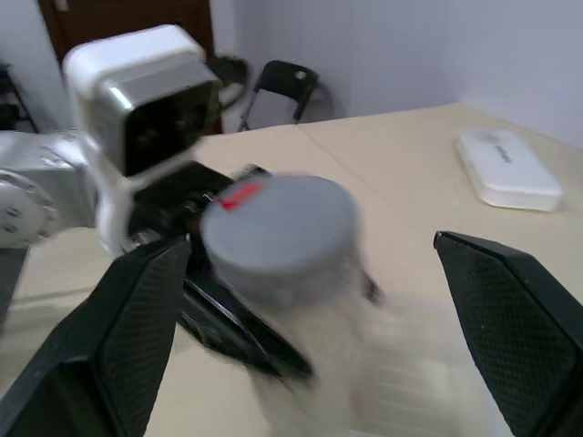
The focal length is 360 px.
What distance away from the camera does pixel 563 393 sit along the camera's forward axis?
5.8 centimetres

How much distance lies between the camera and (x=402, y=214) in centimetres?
42.1

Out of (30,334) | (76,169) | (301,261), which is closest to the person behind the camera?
(301,261)

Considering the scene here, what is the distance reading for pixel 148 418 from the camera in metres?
0.07

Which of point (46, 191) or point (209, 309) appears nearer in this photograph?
point (209, 309)

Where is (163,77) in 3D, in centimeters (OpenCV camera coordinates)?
(-4.1, -4.5, 11.9)

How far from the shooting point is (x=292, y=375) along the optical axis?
0.11 metres

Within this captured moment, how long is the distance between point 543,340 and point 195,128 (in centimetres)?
12.6

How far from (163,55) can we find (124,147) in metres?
0.03

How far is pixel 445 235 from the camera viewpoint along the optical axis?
0.315 ft

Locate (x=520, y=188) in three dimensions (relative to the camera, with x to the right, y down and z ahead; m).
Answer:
(0.279, -0.031, 0.427)

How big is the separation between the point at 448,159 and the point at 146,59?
1.689 ft

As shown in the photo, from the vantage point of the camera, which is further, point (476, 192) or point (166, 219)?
point (476, 192)

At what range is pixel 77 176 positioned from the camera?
0.632 feet

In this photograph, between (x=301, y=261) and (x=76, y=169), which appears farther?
(x=76, y=169)

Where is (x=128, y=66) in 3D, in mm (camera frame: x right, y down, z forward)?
(-50, -47, 114)

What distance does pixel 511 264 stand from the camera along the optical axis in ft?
0.24

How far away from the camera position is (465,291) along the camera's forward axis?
87 millimetres

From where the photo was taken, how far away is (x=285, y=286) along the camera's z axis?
0.09m

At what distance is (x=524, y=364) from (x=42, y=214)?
0.776 ft

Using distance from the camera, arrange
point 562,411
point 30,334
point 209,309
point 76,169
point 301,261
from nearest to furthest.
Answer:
point 562,411, point 301,261, point 209,309, point 76,169, point 30,334

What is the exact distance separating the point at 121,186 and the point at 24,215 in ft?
0.34

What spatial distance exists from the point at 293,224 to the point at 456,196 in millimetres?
422
